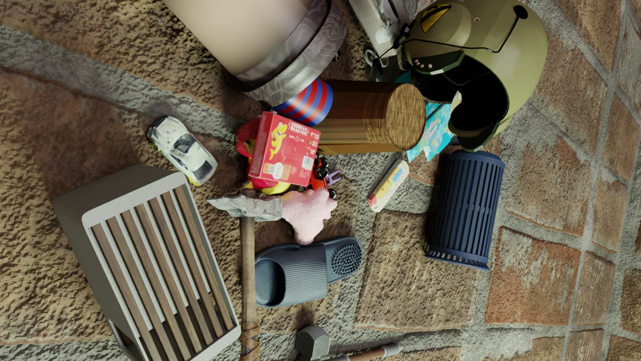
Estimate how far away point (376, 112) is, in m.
0.68
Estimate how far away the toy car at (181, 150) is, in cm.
61.1
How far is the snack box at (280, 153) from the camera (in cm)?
66.2
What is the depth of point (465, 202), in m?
0.96
